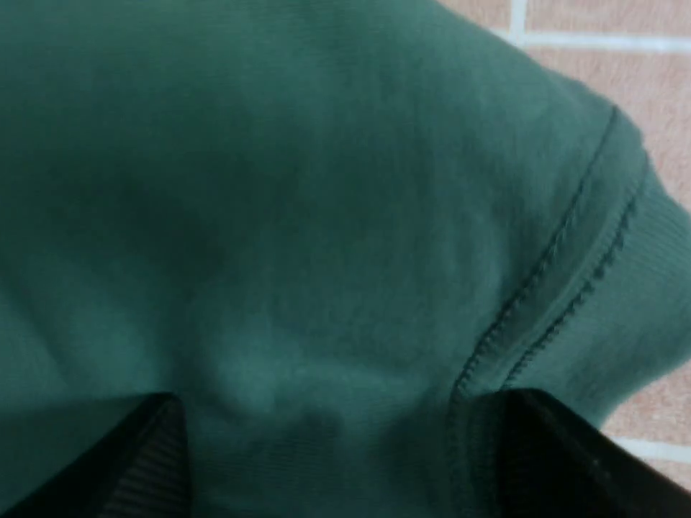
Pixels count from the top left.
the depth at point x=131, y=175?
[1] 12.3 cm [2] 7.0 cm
1

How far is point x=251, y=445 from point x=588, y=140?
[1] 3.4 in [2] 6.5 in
1

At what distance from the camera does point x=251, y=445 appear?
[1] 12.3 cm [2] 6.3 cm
1

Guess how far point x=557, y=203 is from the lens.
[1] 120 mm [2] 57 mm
1

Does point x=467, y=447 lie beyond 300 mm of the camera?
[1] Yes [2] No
2

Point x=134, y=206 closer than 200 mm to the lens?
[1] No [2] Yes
2

